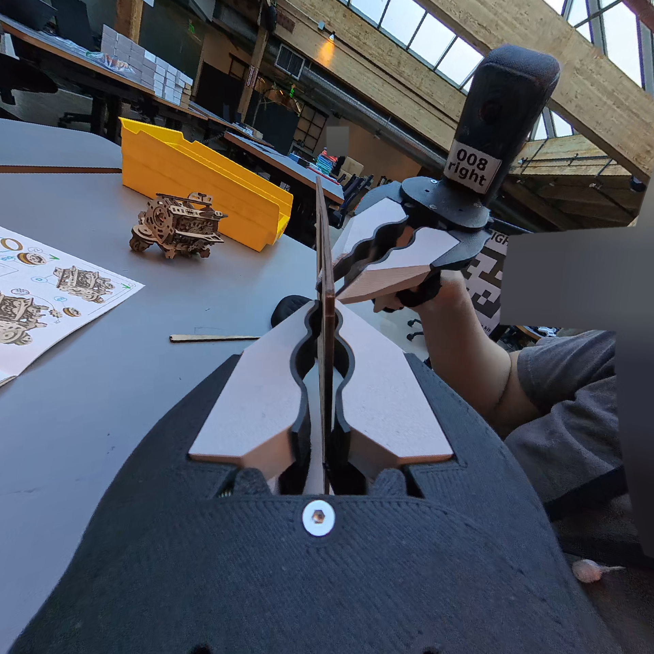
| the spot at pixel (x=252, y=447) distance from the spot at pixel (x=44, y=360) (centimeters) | 22.2 |
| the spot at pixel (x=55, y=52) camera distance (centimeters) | 151.1 |
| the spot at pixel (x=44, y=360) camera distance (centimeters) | 19.4 |
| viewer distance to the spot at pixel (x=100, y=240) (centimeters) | 33.4 |
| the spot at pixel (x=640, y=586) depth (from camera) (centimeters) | 18.3 |
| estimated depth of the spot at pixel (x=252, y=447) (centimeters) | 6.6 |
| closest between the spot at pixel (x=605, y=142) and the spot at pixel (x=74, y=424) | spot at pixel (x=74, y=424) |
